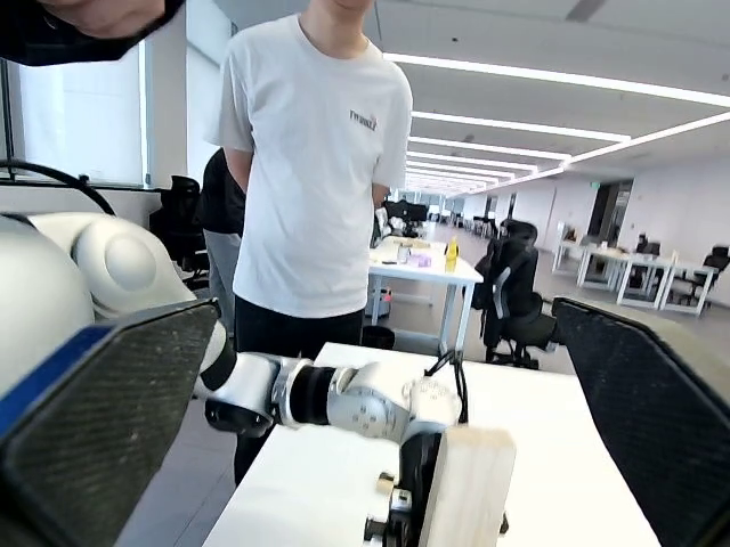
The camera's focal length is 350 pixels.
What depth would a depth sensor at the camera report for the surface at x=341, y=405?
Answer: approx. 32.5 centimetres
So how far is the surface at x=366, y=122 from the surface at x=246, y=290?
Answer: approx. 49.6 centimetres
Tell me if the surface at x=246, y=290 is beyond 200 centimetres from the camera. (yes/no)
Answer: no
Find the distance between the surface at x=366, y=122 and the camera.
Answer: approx. 78.6 centimetres
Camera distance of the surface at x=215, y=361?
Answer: approx. 31.5 centimetres
